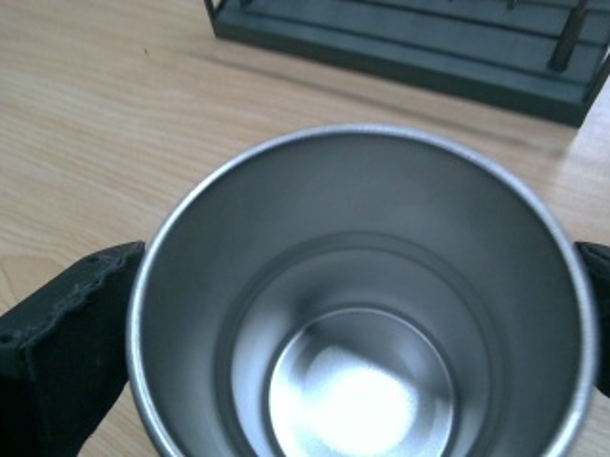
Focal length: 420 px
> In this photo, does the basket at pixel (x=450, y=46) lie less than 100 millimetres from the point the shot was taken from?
no
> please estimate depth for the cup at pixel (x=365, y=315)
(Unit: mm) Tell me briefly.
Around 119 millimetres.
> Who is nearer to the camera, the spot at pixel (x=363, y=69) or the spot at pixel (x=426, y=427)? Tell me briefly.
The spot at pixel (x=426, y=427).
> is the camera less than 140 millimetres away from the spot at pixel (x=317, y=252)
yes
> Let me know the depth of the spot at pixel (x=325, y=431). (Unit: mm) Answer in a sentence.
I'd say 119 millimetres.
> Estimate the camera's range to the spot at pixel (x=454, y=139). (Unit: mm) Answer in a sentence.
It's 201 millimetres away.
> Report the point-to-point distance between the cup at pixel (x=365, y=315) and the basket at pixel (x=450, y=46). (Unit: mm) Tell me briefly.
About 166 millimetres.
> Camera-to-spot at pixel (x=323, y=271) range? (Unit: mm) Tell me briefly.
About 117 millimetres from the camera.
